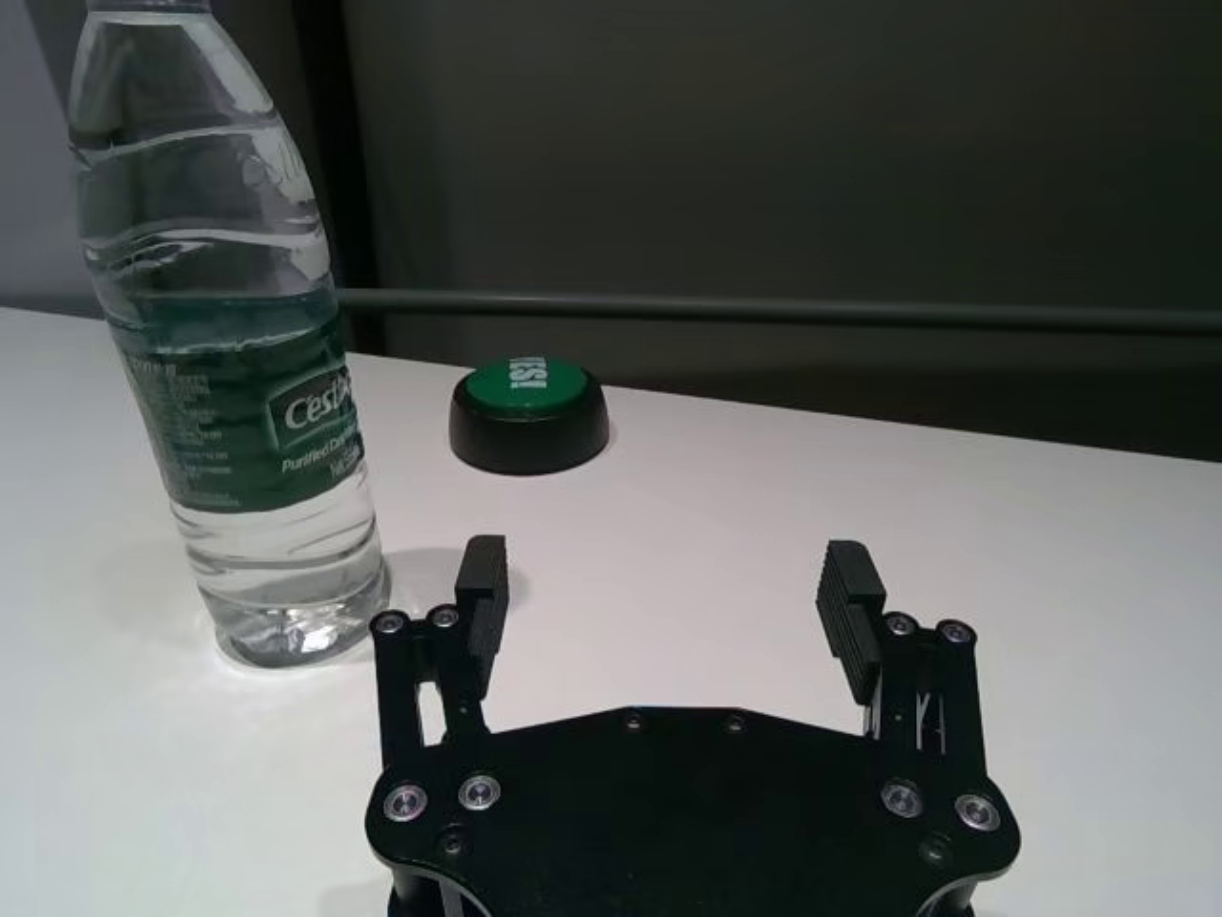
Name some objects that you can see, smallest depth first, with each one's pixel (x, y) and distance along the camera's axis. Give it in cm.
1. clear plastic water bottle: [205, 245]; 19.5 cm
2. green push button: [518, 384]; 38.5 cm

